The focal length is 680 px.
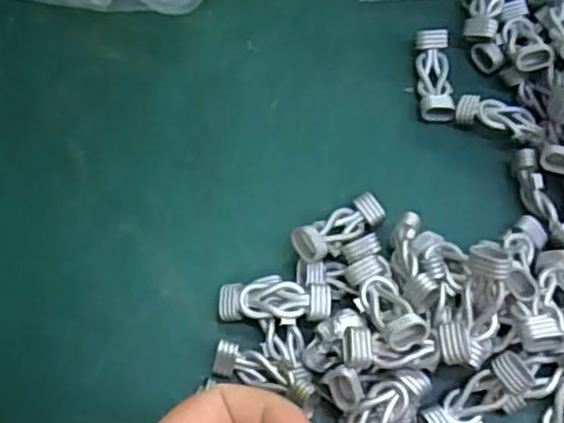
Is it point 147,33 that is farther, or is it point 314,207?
point 147,33

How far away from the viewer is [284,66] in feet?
1.099

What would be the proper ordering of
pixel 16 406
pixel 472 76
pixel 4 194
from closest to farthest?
pixel 16 406, pixel 4 194, pixel 472 76

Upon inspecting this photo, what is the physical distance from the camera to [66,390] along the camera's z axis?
0.274 meters

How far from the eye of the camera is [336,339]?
26.8cm

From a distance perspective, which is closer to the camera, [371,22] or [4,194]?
[4,194]

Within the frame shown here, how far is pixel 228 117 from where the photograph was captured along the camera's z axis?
32.3 centimetres

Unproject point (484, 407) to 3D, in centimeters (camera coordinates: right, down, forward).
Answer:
(7.9, 7.7, 27.2)

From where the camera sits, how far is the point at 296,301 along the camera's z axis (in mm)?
277

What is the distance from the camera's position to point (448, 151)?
0.319 metres

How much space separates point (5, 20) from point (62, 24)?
29mm

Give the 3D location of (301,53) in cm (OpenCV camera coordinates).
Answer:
(1.0, -7.8, 33.8)

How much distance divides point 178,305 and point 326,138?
0.342ft

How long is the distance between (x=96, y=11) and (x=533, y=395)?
269mm

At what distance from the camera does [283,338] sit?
0.907 feet

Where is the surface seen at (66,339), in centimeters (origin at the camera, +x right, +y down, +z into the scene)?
(-9.1, 5.4, 28.1)

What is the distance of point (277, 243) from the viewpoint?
0.980ft

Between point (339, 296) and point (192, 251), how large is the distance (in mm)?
66

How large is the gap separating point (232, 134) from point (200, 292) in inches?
3.05

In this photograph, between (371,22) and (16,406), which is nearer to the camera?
(16,406)

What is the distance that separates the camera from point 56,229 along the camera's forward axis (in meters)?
0.299

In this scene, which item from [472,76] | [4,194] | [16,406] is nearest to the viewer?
[16,406]

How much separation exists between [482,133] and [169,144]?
0.473 feet
